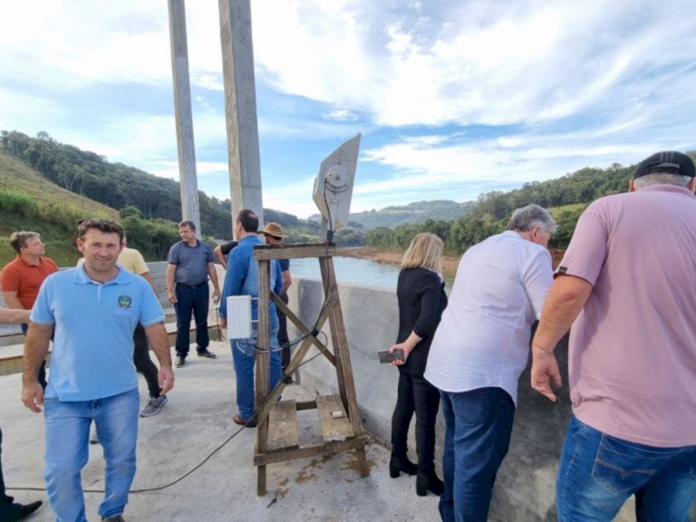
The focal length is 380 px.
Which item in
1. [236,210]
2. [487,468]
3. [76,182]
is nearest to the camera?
[487,468]

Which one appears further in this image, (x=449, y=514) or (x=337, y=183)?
(x=337, y=183)

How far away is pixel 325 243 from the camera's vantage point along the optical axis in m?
2.93

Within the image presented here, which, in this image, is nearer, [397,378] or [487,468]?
[487,468]

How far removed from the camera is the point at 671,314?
117 centimetres

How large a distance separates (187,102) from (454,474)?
8.15 m

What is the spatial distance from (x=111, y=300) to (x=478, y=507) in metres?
2.36

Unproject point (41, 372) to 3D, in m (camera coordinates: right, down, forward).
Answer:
(-3.24, 1.18, 4.29)

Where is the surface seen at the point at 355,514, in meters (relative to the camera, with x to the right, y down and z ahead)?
(0.06, 1.62, 2.42)

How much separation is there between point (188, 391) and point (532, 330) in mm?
4075

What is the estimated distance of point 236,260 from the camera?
3456 millimetres

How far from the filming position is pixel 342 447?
272 cm

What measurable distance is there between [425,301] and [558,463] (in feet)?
3.76

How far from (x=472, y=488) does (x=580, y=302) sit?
117 centimetres

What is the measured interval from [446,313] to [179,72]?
7872 mm

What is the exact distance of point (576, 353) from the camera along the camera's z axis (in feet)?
4.66

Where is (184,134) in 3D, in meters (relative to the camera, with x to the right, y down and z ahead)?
(-3.21, -2.51, 7.80)

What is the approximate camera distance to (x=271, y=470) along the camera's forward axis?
116 inches

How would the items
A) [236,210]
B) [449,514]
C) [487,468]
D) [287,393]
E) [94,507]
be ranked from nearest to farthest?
[487,468]
[449,514]
[94,507]
[287,393]
[236,210]

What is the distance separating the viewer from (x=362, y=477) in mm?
2770

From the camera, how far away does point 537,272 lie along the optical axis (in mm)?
1692

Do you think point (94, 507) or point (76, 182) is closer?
point (94, 507)

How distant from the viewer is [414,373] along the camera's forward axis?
2.50m
